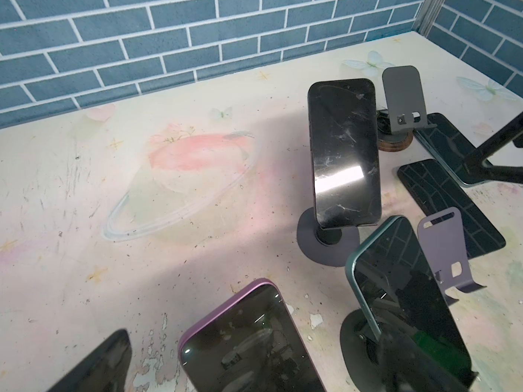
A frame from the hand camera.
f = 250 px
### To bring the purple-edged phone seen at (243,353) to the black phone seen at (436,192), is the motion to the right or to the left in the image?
Right

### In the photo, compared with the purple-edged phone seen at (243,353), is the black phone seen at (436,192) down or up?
Up

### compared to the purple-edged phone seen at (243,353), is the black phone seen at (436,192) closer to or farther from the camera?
Farther

